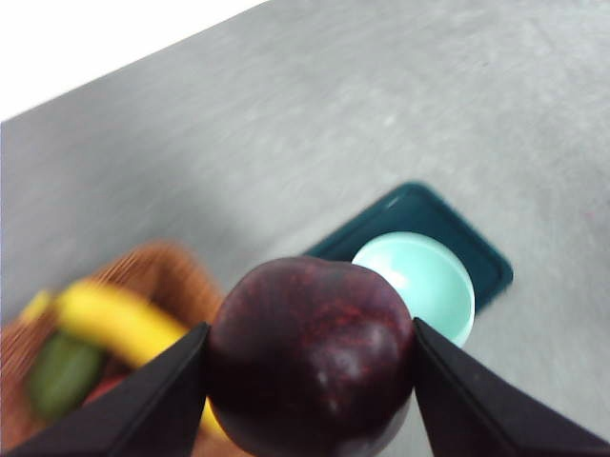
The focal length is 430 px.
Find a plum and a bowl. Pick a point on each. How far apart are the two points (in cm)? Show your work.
Plum: pixel (310, 366), depth ~ 9.0 cm
Bowl: pixel (424, 282), depth ~ 44.6 cm
Offset across the image ~ 11.9 cm
Depth offset = 44.6 - 9.0 = 35.6 cm
Distance = sqrt(offset across the image**2 + depth offset**2) = sqrt(11.9**2 + 35.6**2) = 37.5 cm
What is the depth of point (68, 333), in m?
0.354
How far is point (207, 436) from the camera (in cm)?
35.5
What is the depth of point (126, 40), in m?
0.550
